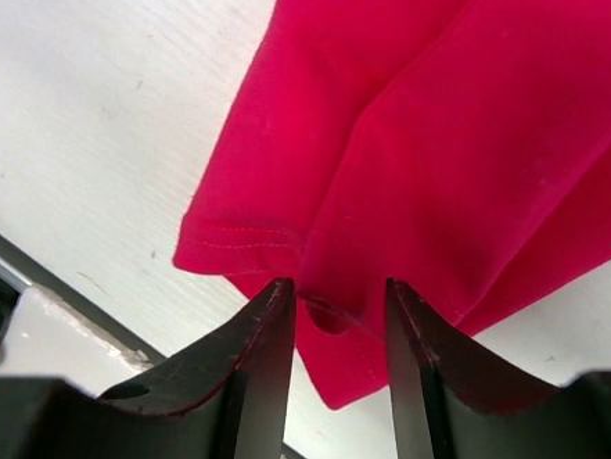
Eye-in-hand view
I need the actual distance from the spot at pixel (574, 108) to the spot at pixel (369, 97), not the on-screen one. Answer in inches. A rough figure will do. The distance is about 2 in.
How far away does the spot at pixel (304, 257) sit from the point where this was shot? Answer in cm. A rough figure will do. It's 17 cm away.
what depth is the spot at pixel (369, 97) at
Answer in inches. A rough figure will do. It's 6 in away.
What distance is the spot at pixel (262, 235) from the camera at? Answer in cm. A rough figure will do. Depth: 18 cm.
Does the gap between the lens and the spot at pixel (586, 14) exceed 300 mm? no
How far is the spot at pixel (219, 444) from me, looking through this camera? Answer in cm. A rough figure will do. 6 cm, roughly.
